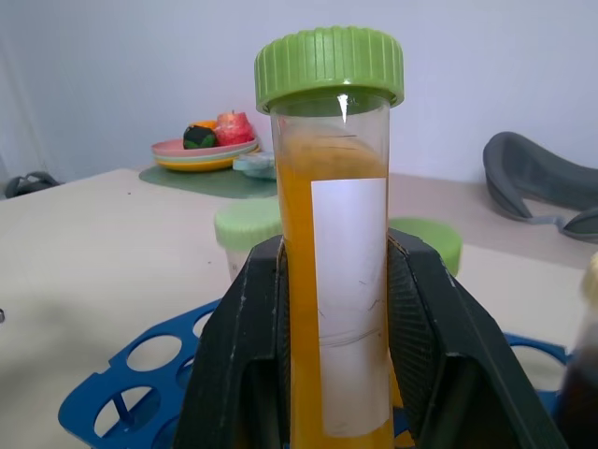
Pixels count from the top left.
### Report the depth value at the surface at (582, 177).
(1) 90 centimetres
(2) 60 centimetres
(3) 40 centimetres
(4) 136 centimetres
(3) 40 centimetres

### How far off is the surface at (352, 327) from whoever took this picture?
(1) 17 centimetres
(2) 36 centimetres
(3) 8 centimetres
(4) 76 centimetres
(3) 8 centimetres

### Work out how far the surface at (416, 333) is from the surface at (305, 80).
(1) 3 centimetres
(2) 5 centimetres
(2) 5 centimetres

### Let me know whether the surface at (373, 297) is farther from the camera than 10 centimetres.
(1) No
(2) Yes
(1) No

### Check whether the distance from the camera to the surface at (416, 333) is below 15 centimetres.
(1) No
(2) Yes
(2) Yes

### What is the distance between the camera and the surface at (299, 305)?
(1) 8 centimetres
(2) 12 centimetres
(1) 8 centimetres

### For this image, determine the depth of the surface at (305, 80).
(1) 7 centimetres
(2) 3 centimetres
(1) 7 centimetres

### What's the depth of the surface at (340, 185) in this frame?
(1) 4 centimetres
(2) 8 centimetres
(3) 2 centimetres
(4) 1 centimetre
(2) 8 centimetres

